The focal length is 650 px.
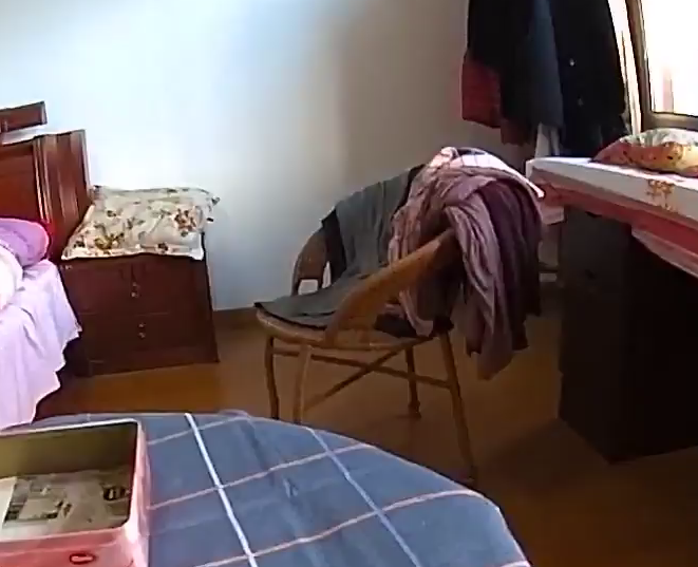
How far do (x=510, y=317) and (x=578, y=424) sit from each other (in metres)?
0.62

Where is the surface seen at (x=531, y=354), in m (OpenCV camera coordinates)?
(0.678, 0.231, 2.320)

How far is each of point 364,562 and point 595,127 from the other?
2097mm

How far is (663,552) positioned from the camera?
1.26 m

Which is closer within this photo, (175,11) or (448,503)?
(448,503)

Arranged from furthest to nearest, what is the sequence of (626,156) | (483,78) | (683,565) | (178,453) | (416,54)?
(416,54)
(483,78)
(626,156)
(683,565)
(178,453)

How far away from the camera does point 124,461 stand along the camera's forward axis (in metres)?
0.48

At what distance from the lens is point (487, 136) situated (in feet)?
9.29

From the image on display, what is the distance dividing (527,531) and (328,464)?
1.06m

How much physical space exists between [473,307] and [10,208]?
1.78m

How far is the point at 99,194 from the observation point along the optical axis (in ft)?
7.76

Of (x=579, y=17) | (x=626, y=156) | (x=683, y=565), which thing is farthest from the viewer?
(x=579, y=17)

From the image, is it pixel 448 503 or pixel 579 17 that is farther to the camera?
pixel 579 17

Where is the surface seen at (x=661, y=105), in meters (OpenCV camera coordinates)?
(1.361, -0.817, 2.487)

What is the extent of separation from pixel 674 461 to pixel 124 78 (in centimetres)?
234.1

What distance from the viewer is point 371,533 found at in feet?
1.29

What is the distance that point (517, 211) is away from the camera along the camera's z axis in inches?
51.90

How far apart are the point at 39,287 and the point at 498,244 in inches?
55.70

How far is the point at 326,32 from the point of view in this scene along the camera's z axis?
258.5 centimetres

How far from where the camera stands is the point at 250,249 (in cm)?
267.8

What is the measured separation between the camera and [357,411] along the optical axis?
1.90 metres

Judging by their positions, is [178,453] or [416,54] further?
[416,54]

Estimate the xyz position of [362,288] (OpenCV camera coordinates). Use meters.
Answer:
(0.027, 0.010, 1.266)
